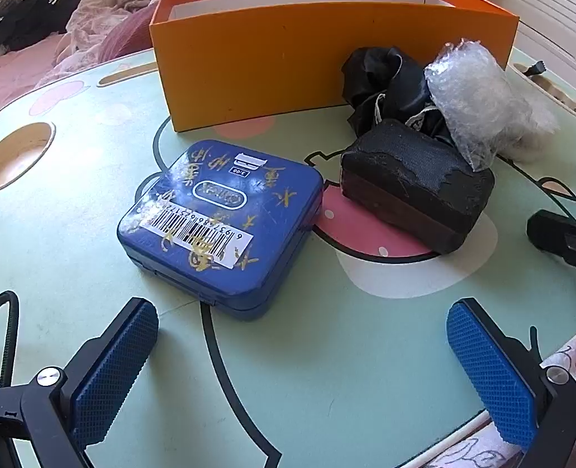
Prompt: What's the camera's distance to the spot at (564, 177) (cm)?
Response: about 16.4 cm

Prompt: What's the as-the-crow-flies distance from the spot at (360, 233) to the spot at (117, 344) (cm)?
Response: about 10.7 cm

Prompt: Estimate the camera's range to the spot at (117, 344). Give it in cm.
Response: about 8.8 cm

Prompt: Say the depth of the spot at (103, 448). Give it in cm.
Response: about 9.6 cm

Prompt: Which one is farther, camera-wise: the spot at (360, 233) or the spot at (180, 240)?
Response: the spot at (360, 233)

Prompt: what depth is the spot at (296, 168) at
Give it in cm.
Response: about 14.2 cm

Prompt: Let me check the distance from the spot at (103, 448) to the spot at (180, 240). Give it in cm.
Response: about 8.8 cm

